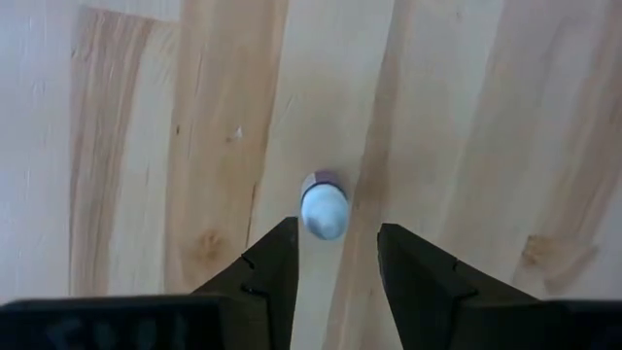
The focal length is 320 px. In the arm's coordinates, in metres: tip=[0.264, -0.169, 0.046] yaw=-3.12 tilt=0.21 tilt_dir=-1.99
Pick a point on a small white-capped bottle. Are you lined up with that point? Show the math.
Small white-capped bottle: pixel (323, 206)
Where the gripper would land: (338, 225)
Offset right in the image ≈ -0.006 m
Offset up in the image ≈ 0.007 m
Image right, in the arm's axes = (cos(yaw), sin(yaw)) = (cos(-3.12), sin(-3.12)) = (-1.000, -0.022)
Image up, in the arm's axes = (-sin(yaw), cos(yaw)) = (0.022, -1.000)
Move = offset right × image right + offset up × image up = -0.006 × (-1.000, -0.022) + 0.007 × (0.022, -1.000) = (0.006, -0.007) m
Target = tip + move = (0.264, -0.169) + (0.006, -0.007) = (0.270, -0.176) m
Distance to move = √(0.006² + (-0.007)²) = 0.009 m
Lined up (within 0.02 m)? 0.009 < 0.02, so yes
